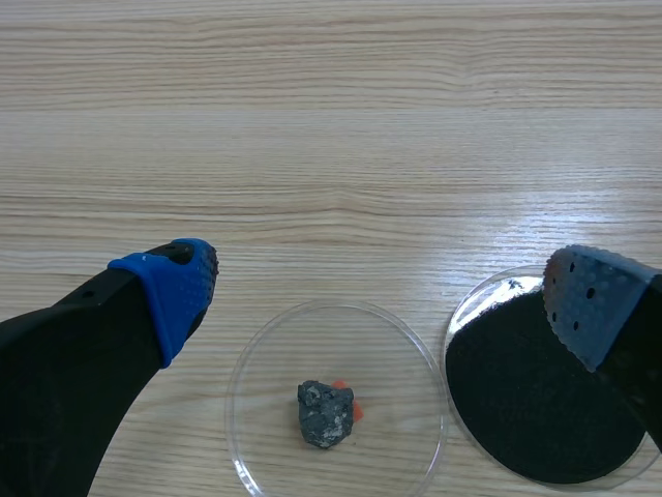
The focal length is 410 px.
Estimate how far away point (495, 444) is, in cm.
16.5
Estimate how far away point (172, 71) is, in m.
0.264
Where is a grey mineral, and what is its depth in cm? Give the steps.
Pixel: (326, 413)
Opposite edges: (325, 384), (325, 447)
Size in pixels = 447 - 384 = 63 px
Actual size ≈ 2.6 cm
Depth = focal length · actual size / size in pixels = 410 · 2.6 / 63 = 16.9 cm
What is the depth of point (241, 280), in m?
0.208
